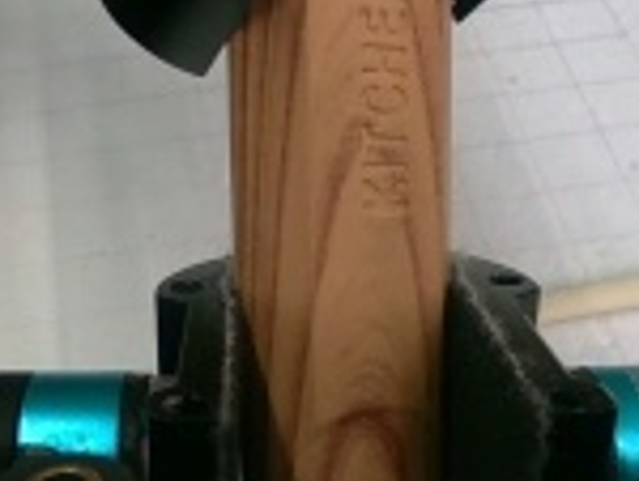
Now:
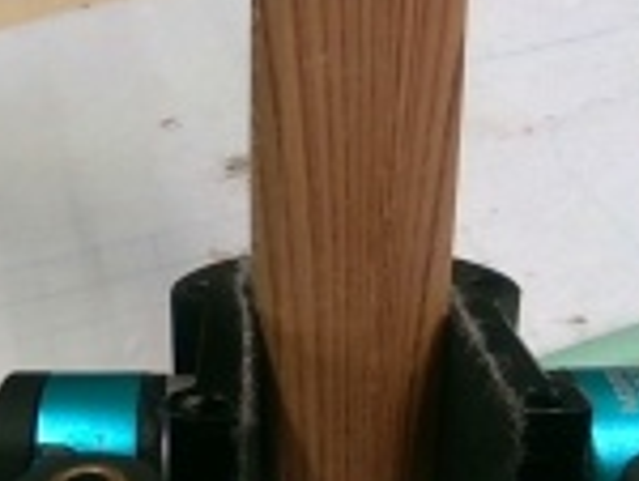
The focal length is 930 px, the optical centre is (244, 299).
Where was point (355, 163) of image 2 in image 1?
moved
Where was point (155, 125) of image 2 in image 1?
out of view
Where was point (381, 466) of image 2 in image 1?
on the gripper
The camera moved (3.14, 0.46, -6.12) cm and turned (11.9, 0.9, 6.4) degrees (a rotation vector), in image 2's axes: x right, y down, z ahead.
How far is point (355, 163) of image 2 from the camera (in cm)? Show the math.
Same point in image 1: it moved, so can't triangulate
Estimated depth ≈ 7.4 cm
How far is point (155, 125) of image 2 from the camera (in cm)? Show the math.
Same point in image 1: out of view, so can't triangulate
Estimated depth ≈ 43.8 cm
